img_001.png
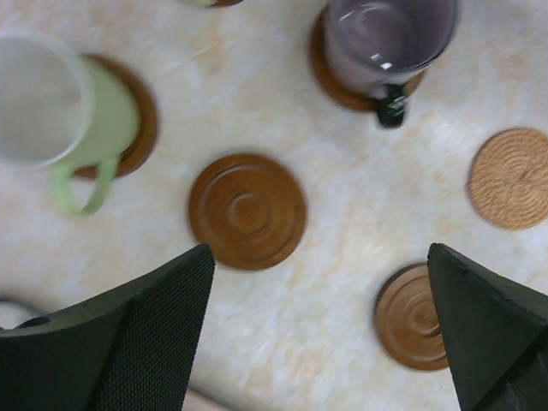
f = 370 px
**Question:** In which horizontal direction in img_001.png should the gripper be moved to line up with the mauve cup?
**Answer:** right

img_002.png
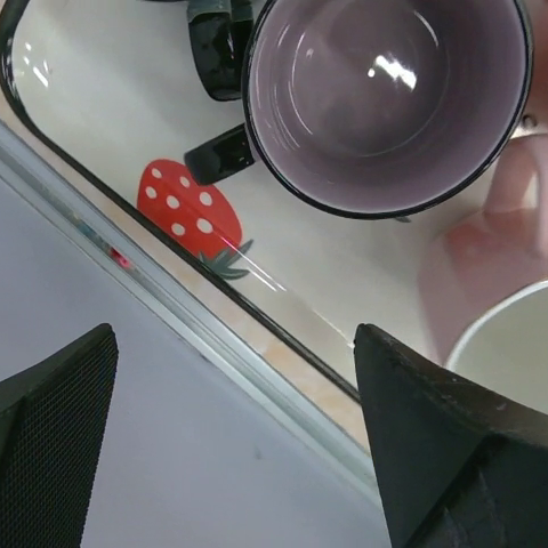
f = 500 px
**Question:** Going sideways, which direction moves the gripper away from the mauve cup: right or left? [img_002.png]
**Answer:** left

